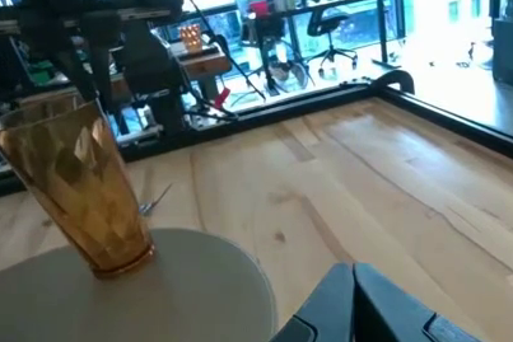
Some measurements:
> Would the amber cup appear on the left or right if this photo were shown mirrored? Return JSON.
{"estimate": "right"}
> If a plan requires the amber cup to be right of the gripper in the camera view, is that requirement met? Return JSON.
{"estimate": "no"}
